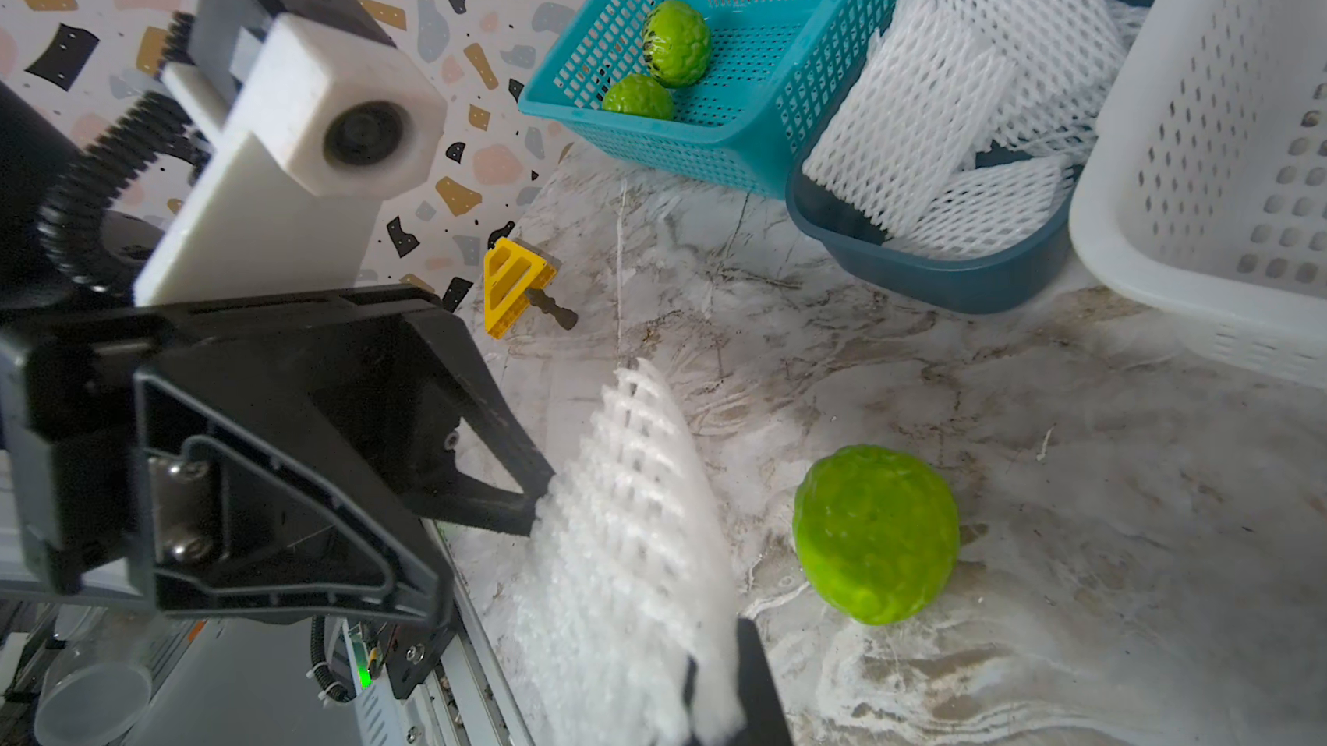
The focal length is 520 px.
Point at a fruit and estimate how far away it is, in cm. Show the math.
Position in the image: (873, 503)
Edges: (794, 535), (958, 535)
Apparent size = 958 - 794 = 164 px
True size ~ 7.1 cm
Distance = focal length * true size / apparent size = 520 * 7.1 / 164 = 22.5 cm
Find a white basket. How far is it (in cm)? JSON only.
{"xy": [1279, 199], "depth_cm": 24.3}
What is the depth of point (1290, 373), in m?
0.207
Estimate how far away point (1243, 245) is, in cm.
24.2
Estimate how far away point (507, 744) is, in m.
0.345
